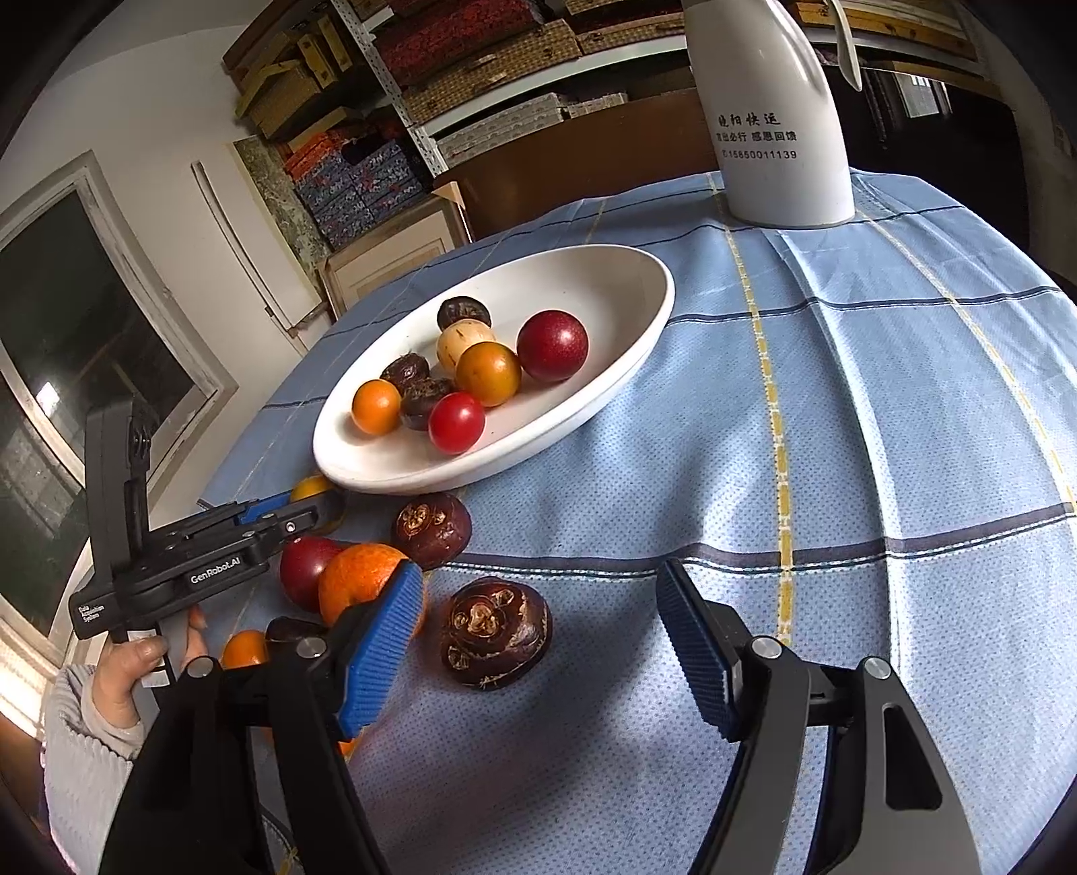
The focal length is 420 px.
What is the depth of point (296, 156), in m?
1.070
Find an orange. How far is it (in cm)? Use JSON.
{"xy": [375, 405], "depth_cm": 25.2}
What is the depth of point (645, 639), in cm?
12.5
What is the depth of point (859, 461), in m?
0.130
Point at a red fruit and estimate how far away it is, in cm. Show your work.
Position in the image: (551, 344)
Endpoints: (552, 310), (552, 382)
Size in pixels = 382 - 310 = 72 px
Actual size ≈ 3.9 cm
Depth = focal length × actual size / size in pixels = 420 × 3.9 / 72 = 22.8 cm
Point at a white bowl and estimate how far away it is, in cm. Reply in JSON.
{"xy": [618, 290], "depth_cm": 27.0}
